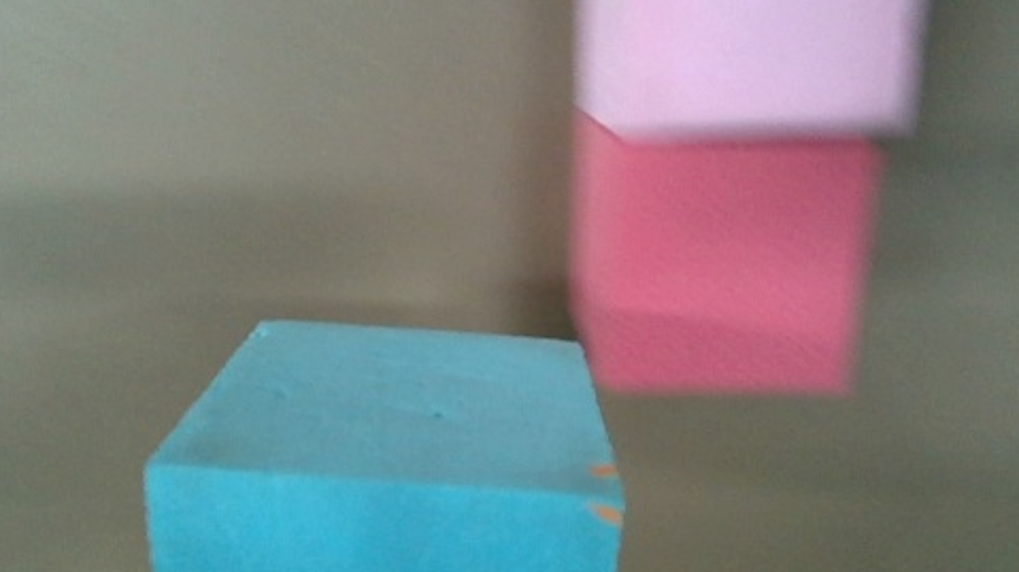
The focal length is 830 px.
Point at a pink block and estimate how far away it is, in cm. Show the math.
Position in the image: (717, 254)
Endpoints: (706, 391), (729, 143)
Span in the image = √((729 − 706)² + (391 − 143)²) = 249 px
True span ≈ 5.9 cm
Depth = focal length × true span ÷ span in the image = 830 × 5.9 ÷ 249 = 19.7 cm
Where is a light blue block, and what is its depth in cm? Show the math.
Position in the image: (388, 505)
Endpoints: (154, 557), (615, 557)
Span in the image = 615 − 154 = 461 px
True span ≈ 6.0 cm
Depth = focal length × true span ÷ span in the image = 830 × 6.0 ÷ 461 = 10.8 cm
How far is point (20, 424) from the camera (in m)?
0.272
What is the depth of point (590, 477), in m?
0.107
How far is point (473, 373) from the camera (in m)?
0.136
